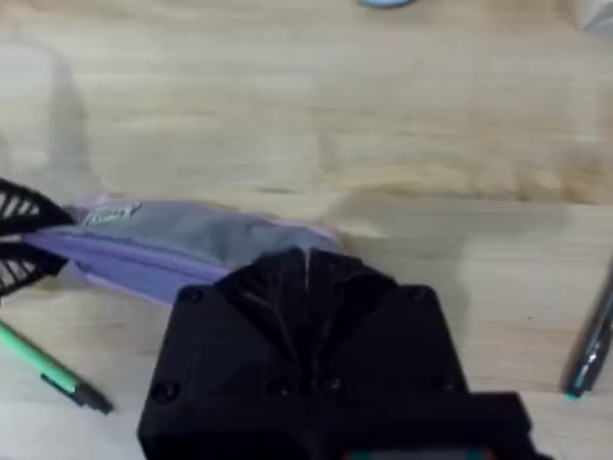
Prompt: Looking at this photo, is the spot at column 40, row 63 farther from the camera than the spot at column 588, row 413?
Response: Yes

Prompt: what is distance of the spot at column 95, row 432 to the camera
[cm] Answer in a sentence.
Response: The distance from the camera to the spot at column 95, row 432 comes out to 37.3 cm.

Prompt: How far does the camera sit from the spot at column 127, row 58? [cm] Answer in a sentence.
Response: Seen from the camera, the spot at column 127, row 58 lies at a depth of 38.6 cm.

Prompt: What depth does the camera see the spot at column 365, row 106 at? [cm] Answer in a sentence.
Response: Relative to the camera, the spot at column 365, row 106 sits at a depth of 36.5 cm.

Prompt: How distant is the spot at column 40, row 63 from the spot at column 22, row 104? [cm] Answer in a sentence.
Response: The Euclidean distance from the spot at column 22, row 104 to the spot at column 40, row 63 measures 3.8 cm.

Prompt: Say how far the spot at column 365, row 106 is from the spot at column 277, row 166. [cm] Answer in a sentence.
Response: The spot at column 277, row 166 lies at a distance from the spot at column 365, row 106 of about 8.3 cm.

Prompt: What's the z-distance of the spot at column 277, row 166 from the camera? [cm] Answer in a sentence.
Response: Judging by eye, the spot at column 277, row 166 is 36.9 cm from the camera.

